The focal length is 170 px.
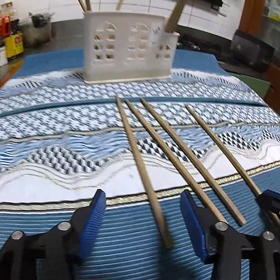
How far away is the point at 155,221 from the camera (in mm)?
139

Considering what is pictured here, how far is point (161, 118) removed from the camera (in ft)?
0.797

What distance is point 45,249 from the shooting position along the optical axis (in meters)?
0.058

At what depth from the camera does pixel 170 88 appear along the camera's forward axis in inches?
12.74

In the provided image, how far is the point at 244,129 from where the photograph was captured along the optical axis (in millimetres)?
262

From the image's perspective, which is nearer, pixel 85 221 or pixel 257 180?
pixel 85 221

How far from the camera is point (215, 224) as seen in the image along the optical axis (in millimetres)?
72

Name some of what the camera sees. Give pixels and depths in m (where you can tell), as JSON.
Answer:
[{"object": "white slotted utensil holder", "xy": [129, 46], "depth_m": 0.281}, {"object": "wooden cabinet", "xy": [278, 22]}]

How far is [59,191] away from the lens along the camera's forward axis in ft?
0.484

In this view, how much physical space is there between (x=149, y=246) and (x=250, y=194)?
139mm

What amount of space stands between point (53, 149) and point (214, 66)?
564mm

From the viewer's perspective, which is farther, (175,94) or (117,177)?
(175,94)

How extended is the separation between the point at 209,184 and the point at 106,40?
278mm

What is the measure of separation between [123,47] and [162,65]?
0.329ft

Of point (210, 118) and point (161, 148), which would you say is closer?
point (161, 148)

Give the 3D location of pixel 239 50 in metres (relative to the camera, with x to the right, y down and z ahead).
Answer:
(0.693, -0.649, 0.919)

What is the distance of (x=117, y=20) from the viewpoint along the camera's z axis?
237 mm

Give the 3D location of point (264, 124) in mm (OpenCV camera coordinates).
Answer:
(272, -38, 297)
